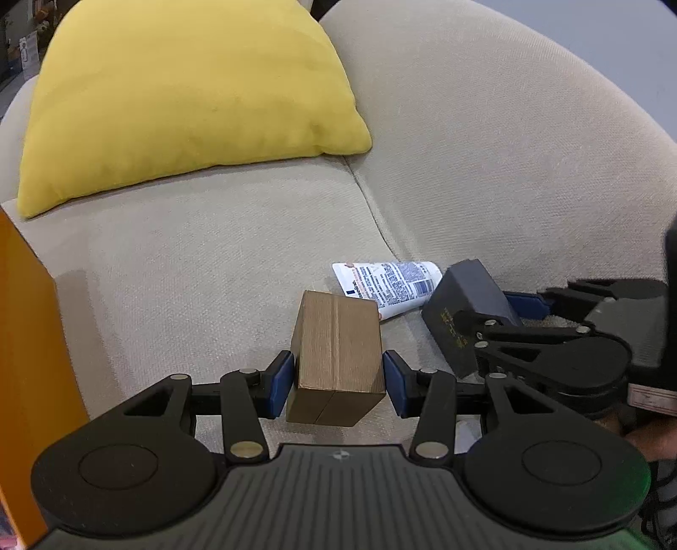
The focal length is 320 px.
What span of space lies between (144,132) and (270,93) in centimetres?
13.0

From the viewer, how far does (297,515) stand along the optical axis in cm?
4.2

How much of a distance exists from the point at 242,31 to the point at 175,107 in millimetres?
117

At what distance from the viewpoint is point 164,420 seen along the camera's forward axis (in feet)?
0.209

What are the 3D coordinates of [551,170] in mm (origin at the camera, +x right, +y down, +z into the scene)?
(169, -85, 197)

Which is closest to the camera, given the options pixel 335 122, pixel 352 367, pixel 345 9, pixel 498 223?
pixel 352 367

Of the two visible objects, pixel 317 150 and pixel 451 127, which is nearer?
pixel 451 127

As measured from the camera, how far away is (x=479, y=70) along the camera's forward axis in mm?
236

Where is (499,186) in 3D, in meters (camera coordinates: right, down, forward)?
(0.136, -0.077, 0.236)

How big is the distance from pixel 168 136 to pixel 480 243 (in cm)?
30.4

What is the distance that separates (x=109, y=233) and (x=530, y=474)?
0.999 ft

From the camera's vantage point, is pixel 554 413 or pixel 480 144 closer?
pixel 554 413

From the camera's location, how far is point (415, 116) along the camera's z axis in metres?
0.297

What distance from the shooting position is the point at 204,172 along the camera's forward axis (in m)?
0.291

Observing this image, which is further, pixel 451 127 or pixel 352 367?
pixel 451 127

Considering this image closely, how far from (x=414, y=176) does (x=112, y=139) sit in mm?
305

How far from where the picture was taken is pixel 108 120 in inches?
8.14

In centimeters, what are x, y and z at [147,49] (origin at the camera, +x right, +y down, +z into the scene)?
(-19.7, -23.3, 21.0)

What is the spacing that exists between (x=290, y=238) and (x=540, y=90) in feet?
0.857

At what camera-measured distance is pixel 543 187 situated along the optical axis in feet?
0.673

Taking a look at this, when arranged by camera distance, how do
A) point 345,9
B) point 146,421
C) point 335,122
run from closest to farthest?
point 146,421, point 335,122, point 345,9

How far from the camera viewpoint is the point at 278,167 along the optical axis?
320 mm

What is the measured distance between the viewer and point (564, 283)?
195mm
